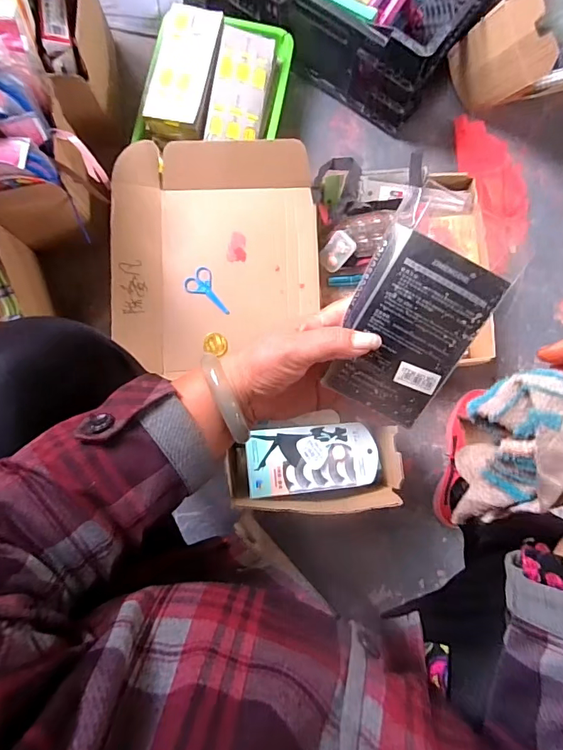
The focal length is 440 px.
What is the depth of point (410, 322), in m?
0.301
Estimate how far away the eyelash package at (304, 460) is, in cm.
61.2
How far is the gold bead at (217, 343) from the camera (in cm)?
72.1
